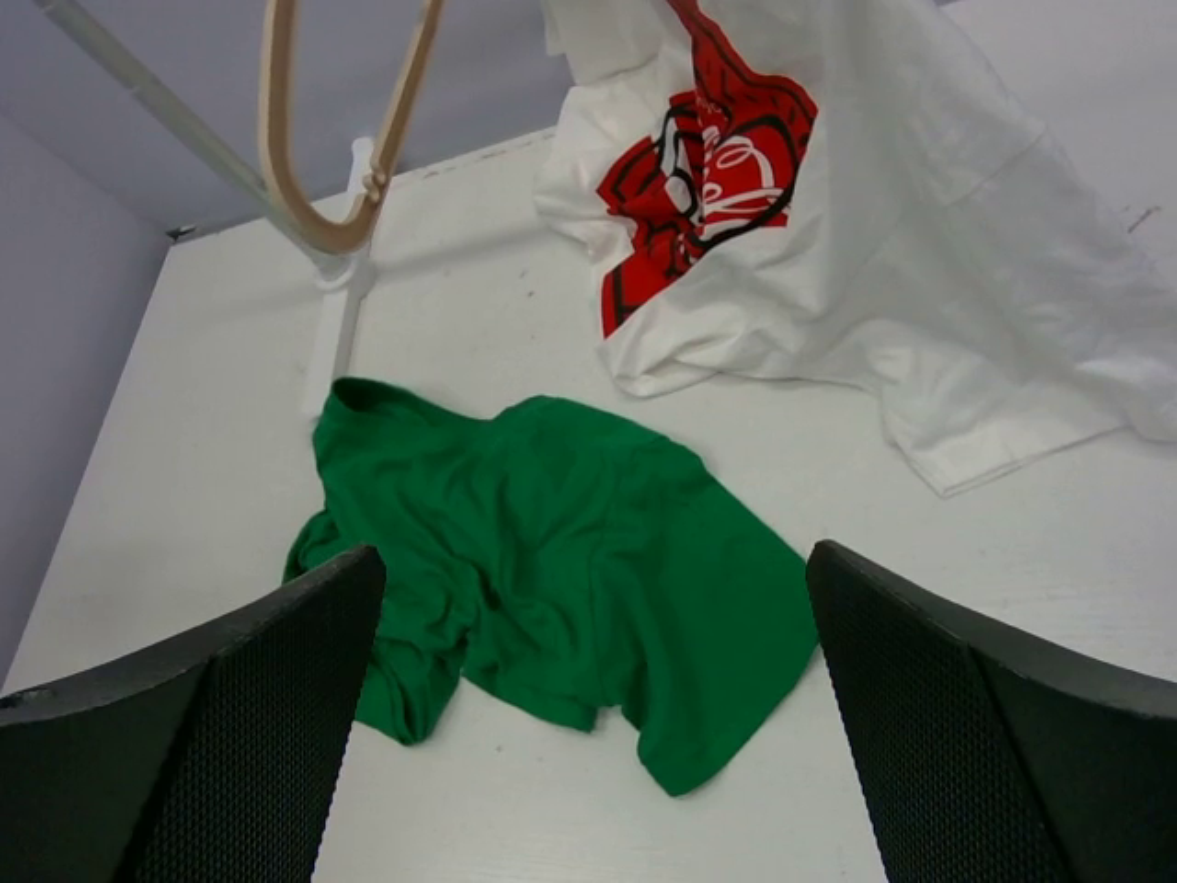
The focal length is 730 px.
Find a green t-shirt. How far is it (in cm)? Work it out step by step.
Pixel: (571, 560)
Edges: (530, 713), (588, 407)
Size in the image = √((588 - 530)² + (713 - 407)²) = 311 px
Actual size ≈ 22.3 cm
Depth = focal length × actual size / size in the image = 730 × 22.3 / 311 = 52.3 cm
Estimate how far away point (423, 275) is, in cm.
71.8
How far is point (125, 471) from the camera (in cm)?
78.6
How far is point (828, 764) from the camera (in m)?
0.406
